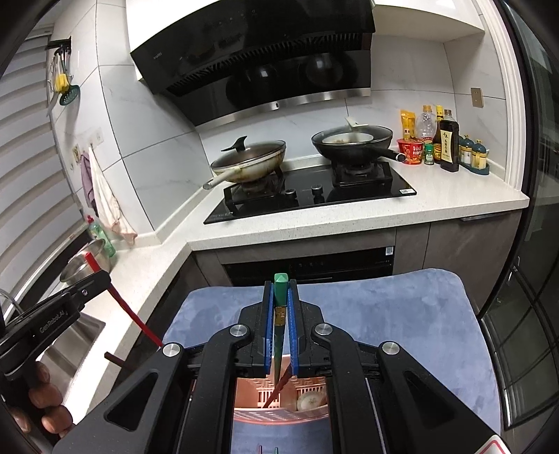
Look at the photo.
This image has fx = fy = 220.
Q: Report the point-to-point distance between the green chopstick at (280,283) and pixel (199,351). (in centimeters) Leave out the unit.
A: 5.4
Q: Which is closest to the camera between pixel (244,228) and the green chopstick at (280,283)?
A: green chopstick at (280,283)
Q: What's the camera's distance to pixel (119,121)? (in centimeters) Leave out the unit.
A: 52.8
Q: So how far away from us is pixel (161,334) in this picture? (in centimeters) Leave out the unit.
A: 51.0
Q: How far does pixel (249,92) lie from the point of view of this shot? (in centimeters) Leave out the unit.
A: 81.0
